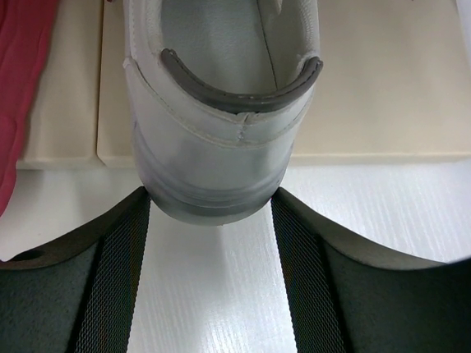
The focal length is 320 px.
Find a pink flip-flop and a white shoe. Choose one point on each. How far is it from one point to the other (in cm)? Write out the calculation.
Pink flip-flop: pixel (2, 24), depth ~ 14.4 cm
White shoe: pixel (223, 65), depth ~ 17.7 cm
Offset across the image ~ 10.1 cm
Depth offset = 17.7 - 14.4 = 3.3 cm
Distance = sqrt(offset across the image**2 + depth offset**2) = sqrt(10.1**2 + 3.3**2) = 10.6 cm
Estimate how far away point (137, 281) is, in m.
0.13
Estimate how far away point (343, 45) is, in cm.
19.6
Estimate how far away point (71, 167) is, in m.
0.18
